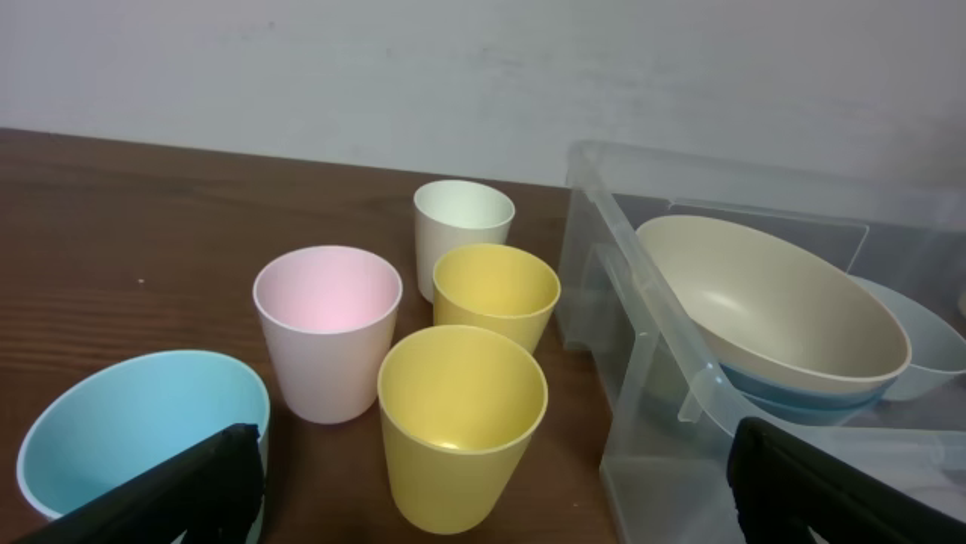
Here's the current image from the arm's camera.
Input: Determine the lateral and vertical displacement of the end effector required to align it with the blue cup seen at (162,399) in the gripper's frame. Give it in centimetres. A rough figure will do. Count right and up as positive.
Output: [-14, -7]
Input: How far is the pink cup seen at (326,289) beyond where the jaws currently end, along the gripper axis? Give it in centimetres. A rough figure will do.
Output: 19
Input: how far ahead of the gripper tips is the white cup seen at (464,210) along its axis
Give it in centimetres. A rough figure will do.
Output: 30
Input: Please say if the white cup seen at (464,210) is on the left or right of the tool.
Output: left
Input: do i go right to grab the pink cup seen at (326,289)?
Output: No
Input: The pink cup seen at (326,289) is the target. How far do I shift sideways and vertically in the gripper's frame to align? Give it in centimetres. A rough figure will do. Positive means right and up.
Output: [-10, -7]
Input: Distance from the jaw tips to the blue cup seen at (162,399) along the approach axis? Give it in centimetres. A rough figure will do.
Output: 9
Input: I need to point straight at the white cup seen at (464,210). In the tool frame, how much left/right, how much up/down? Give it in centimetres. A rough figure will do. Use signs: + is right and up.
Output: [-2, -5]
